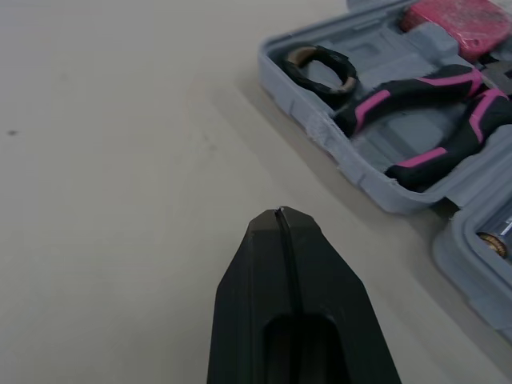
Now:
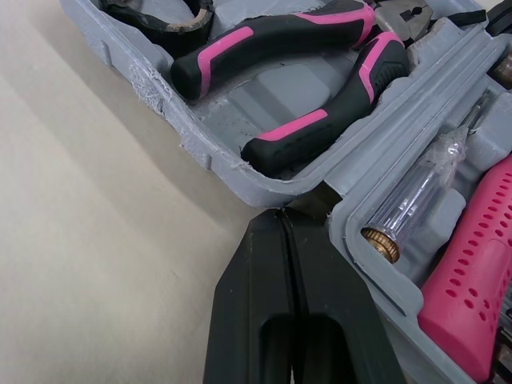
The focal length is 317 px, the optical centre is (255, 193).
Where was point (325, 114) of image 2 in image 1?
[445, 151]
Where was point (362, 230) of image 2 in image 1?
[477, 233]
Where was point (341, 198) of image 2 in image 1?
[459, 209]
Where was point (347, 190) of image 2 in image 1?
[464, 204]
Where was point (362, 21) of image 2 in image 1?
[471, 81]
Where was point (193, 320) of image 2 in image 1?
hidden
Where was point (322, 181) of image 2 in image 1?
[445, 196]
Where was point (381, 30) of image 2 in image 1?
[487, 87]
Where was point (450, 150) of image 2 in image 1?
out of view
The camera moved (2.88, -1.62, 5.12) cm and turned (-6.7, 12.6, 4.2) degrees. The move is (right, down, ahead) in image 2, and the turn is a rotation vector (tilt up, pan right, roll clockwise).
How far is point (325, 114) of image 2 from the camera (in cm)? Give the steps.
Match in image 1: (445, 151)
Lens distortion: small
Without the rotation = (445, 151) rotated by (6.7, -12.6, -4.2) degrees = (359, 108)
Disparity in x = 359 - 325 = 34 px
Pixels from centre = 359 - 255 = 104 px
Depth = (focal length × move right - pixels from centre × move ahead) / disparity = (317 × 2.88 - 104 × 5.12) / 34 = (912.96 - 532.48) / 34 = 380.48 / 34 = 11.2 cm
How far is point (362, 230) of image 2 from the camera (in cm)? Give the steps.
Match in image 1: (477, 233)
Lens distortion: small
Without the rotation = (477, 233) rotated by (6.7, -12.6, -4.2) degrees = (386, 181)
Disparity in y = 181 - 230 = -49 px
Pixels from centre = 181 - 193 = -12 px
Depth = (focal length × move down - pixels from centre × move ahead) / disparity = (317 × (-1.62) - (-12) × 5.12) / (-49) = (-513.54 - (-61.44)) / (-49) = -452.1 / (-49) = 9.2 cm
